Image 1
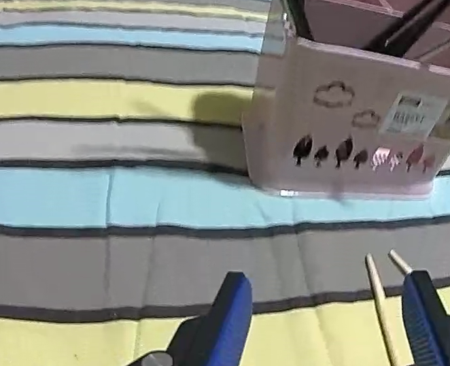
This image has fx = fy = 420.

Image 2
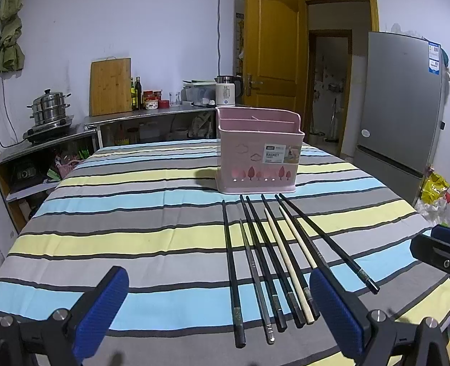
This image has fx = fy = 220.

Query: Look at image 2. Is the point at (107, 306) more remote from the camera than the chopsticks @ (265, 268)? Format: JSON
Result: {"answer": false}
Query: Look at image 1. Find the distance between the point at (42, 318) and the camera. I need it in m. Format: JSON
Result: {"answer_m": 0.195}
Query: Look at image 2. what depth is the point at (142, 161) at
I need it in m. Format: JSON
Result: {"answer_m": 0.504}
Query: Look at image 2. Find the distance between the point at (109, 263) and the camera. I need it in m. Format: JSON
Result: {"answer_m": 0.218}
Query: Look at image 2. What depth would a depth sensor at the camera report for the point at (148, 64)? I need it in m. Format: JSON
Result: {"answer_m": 1.502}
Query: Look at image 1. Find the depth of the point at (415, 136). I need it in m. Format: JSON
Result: {"answer_m": 0.252}
